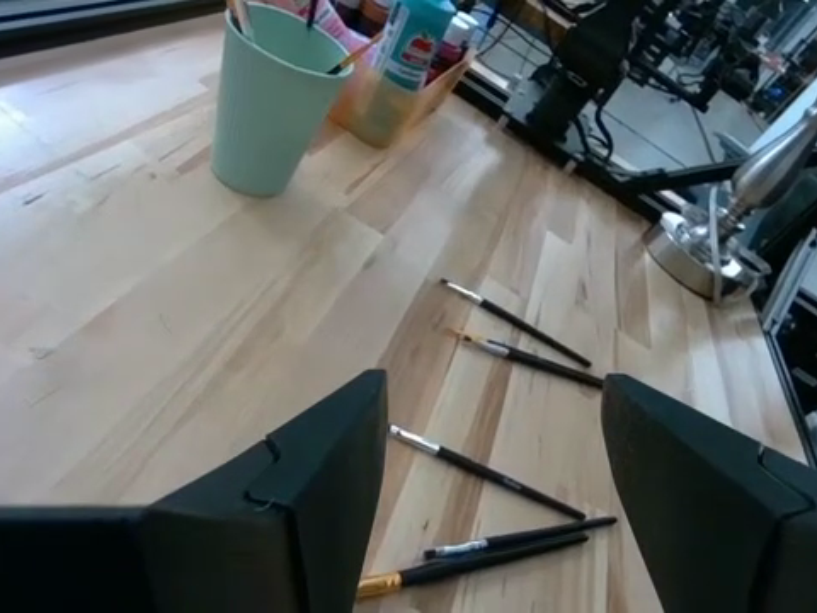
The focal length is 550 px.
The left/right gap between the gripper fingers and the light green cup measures 11.2 cm left.
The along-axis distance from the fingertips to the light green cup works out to 25.9 cm.
